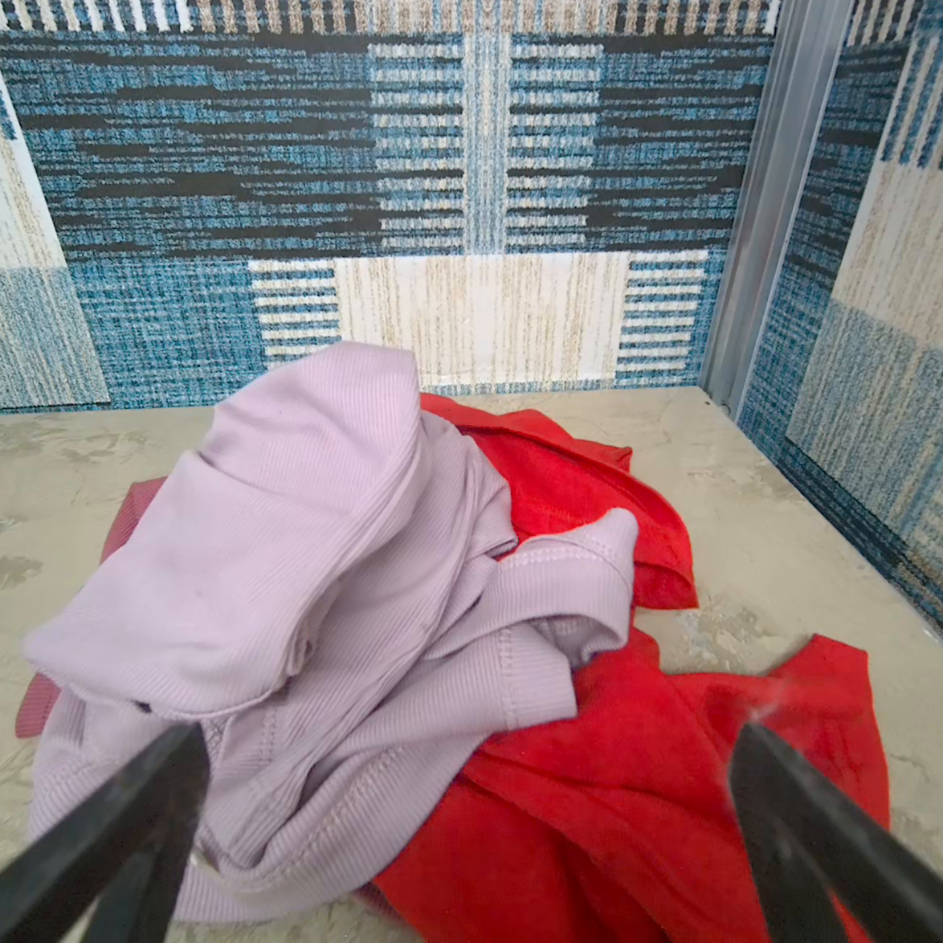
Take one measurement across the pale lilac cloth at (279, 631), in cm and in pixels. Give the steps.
Actual span ≈ 14.1 cm
Edges: (142, 519), (454, 776)
Span in pixels = √((454 − 142)² + (776 − 519)²) = 404 px
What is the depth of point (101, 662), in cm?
16.6
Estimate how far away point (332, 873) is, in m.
0.161
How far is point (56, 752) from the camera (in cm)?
16.9
